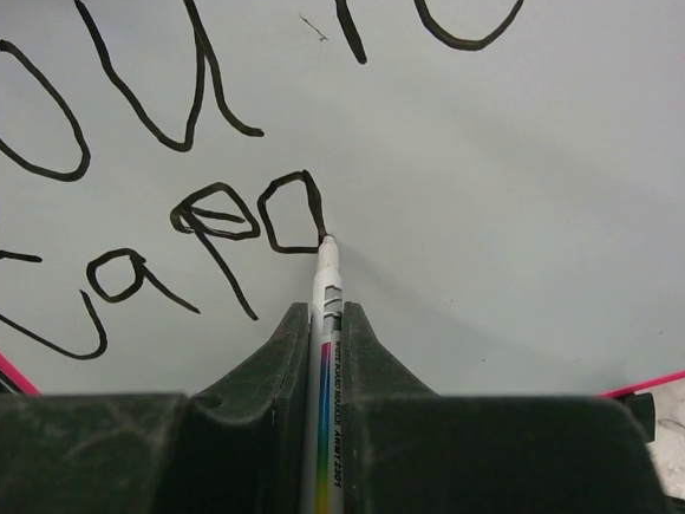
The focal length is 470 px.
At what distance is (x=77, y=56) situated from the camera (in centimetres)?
14.6

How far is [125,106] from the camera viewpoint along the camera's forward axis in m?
0.155

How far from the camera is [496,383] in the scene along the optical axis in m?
0.243

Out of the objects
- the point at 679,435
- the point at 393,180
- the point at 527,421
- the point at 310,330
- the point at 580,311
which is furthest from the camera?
the point at 679,435

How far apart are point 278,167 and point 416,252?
0.067 m

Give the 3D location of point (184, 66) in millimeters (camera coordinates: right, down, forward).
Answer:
(-51, -62, 150)

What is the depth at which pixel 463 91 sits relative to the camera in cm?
16.1

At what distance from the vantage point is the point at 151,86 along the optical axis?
0.152m

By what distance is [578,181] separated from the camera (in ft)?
0.603

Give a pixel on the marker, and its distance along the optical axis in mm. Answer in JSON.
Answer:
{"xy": [327, 266], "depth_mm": 164}

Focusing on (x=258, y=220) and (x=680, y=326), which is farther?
(x=680, y=326)

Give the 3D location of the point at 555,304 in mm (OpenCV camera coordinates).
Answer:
(101, 22, 218)

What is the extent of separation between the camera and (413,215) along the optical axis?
0.186 m

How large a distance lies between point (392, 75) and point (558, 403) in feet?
0.460

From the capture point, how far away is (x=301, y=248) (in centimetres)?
19.0

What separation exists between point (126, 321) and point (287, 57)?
0.428 feet

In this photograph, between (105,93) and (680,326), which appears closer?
(105,93)

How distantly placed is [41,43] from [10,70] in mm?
14
